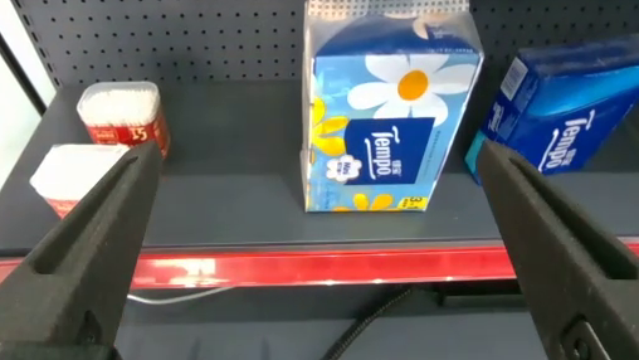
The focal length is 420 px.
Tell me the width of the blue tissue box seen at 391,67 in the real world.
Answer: 13.7 centimeters
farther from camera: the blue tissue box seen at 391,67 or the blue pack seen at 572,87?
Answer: The blue pack
